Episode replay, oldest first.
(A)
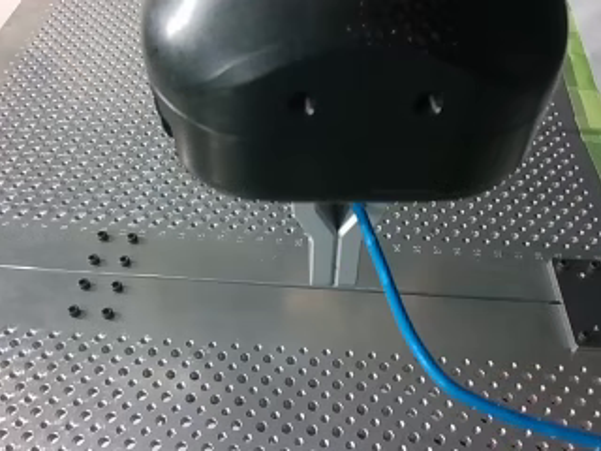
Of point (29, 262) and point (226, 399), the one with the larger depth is point (29, 262).
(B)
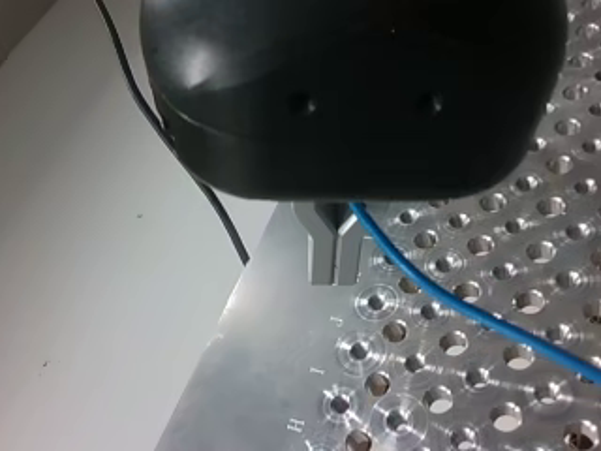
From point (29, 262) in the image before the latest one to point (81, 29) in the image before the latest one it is 44 centimeters.
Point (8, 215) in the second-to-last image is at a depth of 59 centimeters.
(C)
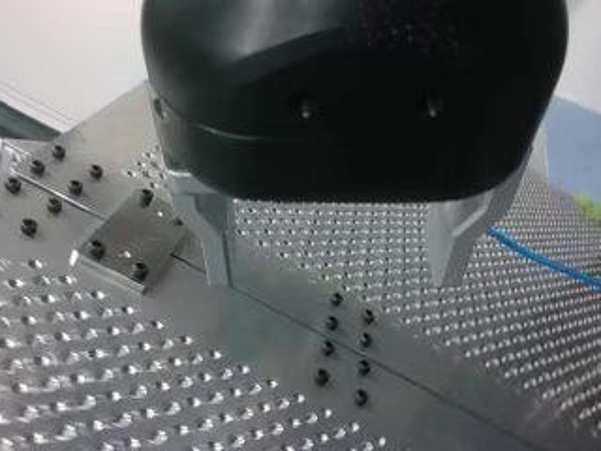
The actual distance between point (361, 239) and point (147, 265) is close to 25 centimeters.
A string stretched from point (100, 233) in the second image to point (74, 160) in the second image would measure 37 centimeters.
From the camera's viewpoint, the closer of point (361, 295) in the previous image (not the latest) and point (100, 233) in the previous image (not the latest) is point (361, 295) in the previous image (not the latest).
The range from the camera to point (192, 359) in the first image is 48 centimeters.
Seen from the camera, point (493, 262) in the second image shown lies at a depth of 20 centimeters.
